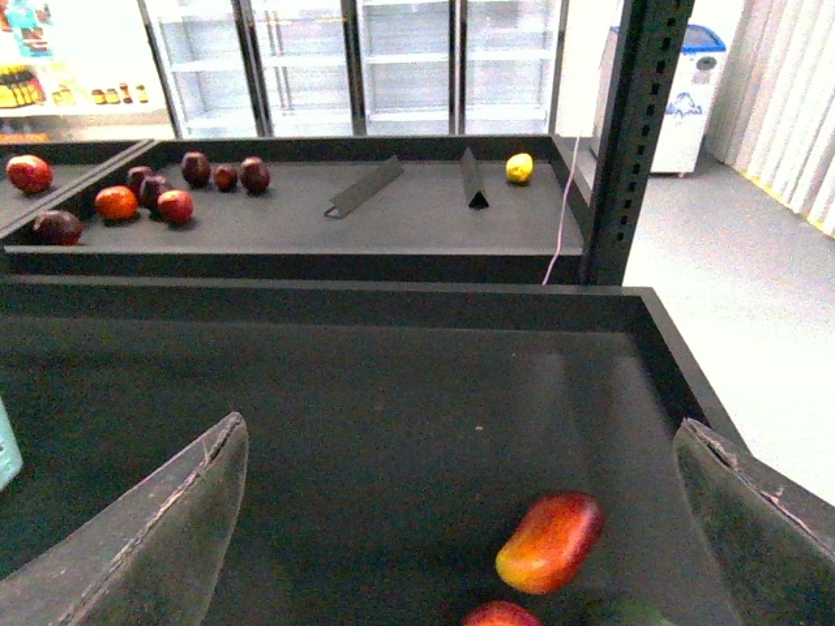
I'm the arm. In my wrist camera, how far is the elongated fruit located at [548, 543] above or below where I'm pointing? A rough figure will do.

0.33 m down

